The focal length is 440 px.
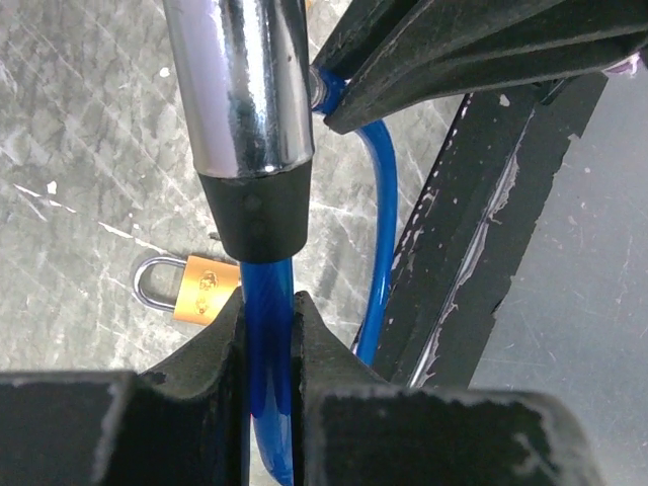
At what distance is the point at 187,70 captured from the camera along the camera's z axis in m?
0.07

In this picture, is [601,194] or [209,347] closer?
[209,347]

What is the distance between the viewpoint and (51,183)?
11.27 inches

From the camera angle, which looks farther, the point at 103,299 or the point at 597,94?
the point at 597,94

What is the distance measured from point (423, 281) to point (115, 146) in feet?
0.88

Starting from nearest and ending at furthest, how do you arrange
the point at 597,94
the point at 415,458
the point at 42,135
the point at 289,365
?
the point at 415,458
the point at 289,365
the point at 42,135
the point at 597,94

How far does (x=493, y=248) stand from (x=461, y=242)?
0.03 m

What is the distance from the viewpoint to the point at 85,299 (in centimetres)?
29.7

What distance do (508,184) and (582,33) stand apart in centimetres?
32.0

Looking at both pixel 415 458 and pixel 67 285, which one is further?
pixel 67 285

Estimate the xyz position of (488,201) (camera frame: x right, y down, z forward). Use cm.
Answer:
(14.5, -3.6, 39.7)

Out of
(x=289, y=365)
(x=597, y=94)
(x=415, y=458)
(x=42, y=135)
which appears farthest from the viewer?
(x=597, y=94)

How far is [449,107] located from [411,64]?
302 mm

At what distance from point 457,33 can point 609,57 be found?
53 mm

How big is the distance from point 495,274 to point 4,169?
396 mm

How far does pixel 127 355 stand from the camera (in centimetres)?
30.9

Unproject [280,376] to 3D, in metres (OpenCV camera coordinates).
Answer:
(-0.008, 0.024, 0.078)

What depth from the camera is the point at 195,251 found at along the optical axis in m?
0.32

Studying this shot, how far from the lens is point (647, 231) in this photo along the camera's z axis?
0.46 meters

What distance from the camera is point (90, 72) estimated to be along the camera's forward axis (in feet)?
0.95

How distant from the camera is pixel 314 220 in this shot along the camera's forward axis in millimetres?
349

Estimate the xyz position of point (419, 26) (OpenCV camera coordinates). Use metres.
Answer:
(0.021, -0.047, 0.096)

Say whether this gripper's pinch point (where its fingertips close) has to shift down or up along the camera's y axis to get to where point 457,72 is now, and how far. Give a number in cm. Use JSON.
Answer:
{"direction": "up", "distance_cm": 6.6}

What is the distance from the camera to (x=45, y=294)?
28.9 cm

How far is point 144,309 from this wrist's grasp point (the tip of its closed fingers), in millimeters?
201

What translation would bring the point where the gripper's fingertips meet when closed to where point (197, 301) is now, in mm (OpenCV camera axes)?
(-75, 24, 161)

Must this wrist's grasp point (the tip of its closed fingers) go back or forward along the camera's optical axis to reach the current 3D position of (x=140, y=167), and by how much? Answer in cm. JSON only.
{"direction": "forward", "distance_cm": 15.6}
